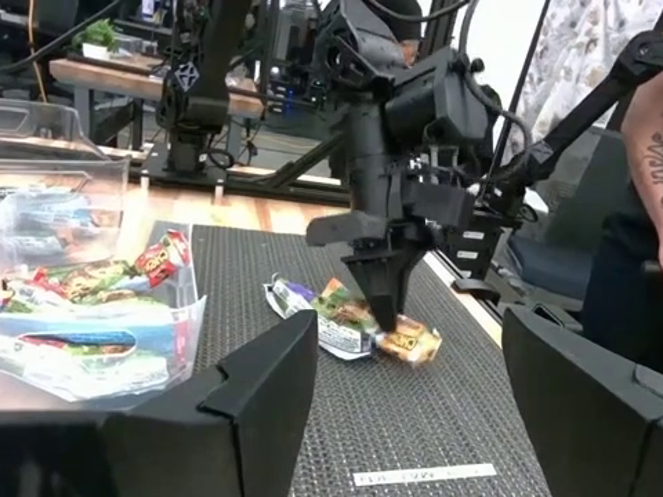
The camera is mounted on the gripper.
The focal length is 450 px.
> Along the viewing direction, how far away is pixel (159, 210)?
63 cm
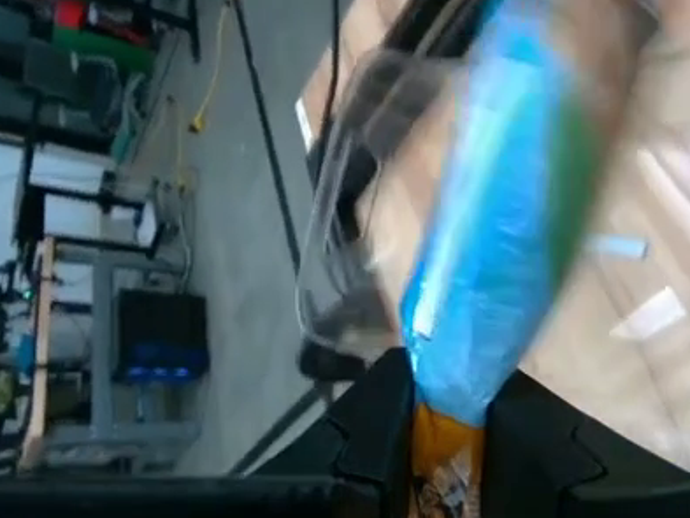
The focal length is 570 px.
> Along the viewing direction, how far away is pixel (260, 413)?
243 cm
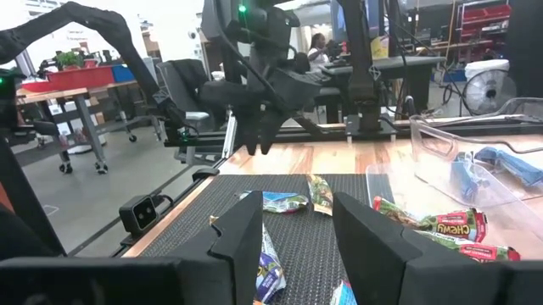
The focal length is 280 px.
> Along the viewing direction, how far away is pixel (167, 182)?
284 cm
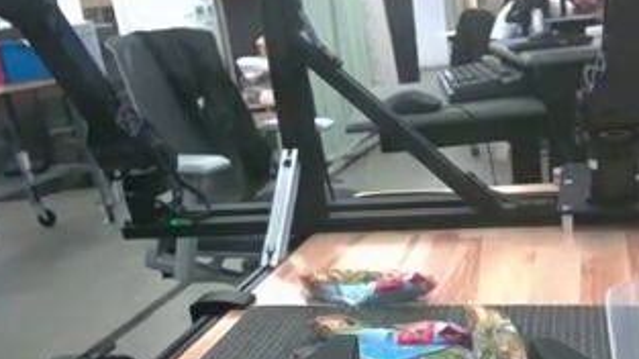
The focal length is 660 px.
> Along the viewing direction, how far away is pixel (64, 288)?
345 cm
